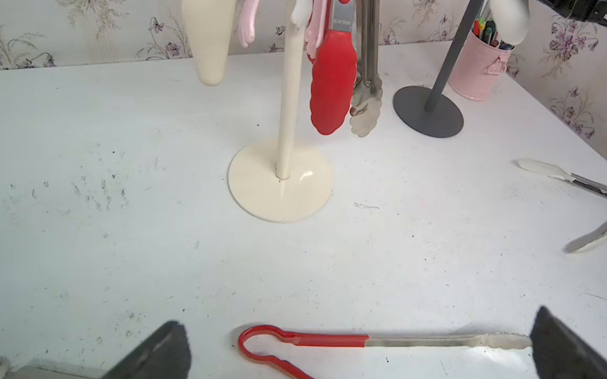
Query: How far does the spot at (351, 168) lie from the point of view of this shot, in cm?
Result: 51.6 centimetres
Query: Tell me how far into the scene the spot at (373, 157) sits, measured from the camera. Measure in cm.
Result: 53.6 centimetres
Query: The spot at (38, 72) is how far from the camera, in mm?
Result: 554 millimetres
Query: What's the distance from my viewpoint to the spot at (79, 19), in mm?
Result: 551 millimetres
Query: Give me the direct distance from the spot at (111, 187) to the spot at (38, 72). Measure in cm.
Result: 24.0 centimetres
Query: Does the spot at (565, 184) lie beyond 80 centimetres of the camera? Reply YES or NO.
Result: NO
